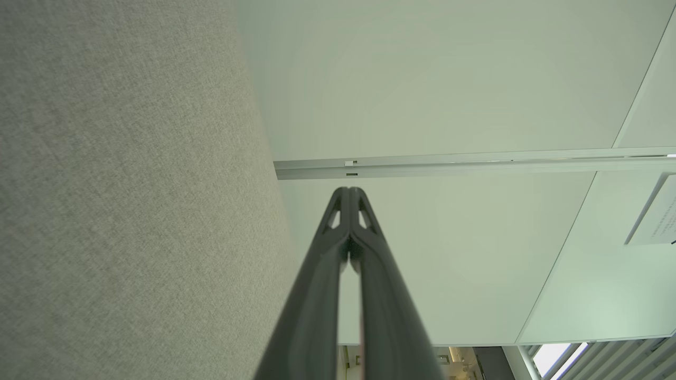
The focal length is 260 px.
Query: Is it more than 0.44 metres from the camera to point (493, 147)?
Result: Yep
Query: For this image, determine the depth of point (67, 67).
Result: 0.12 metres
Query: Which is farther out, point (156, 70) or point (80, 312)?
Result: Point (156, 70)
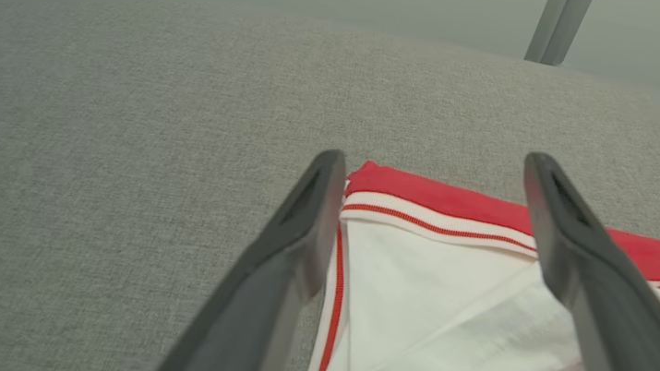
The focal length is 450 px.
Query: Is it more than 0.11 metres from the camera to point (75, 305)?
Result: Yep
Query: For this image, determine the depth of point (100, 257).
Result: 0.22 metres
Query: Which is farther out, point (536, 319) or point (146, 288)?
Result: Point (146, 288)
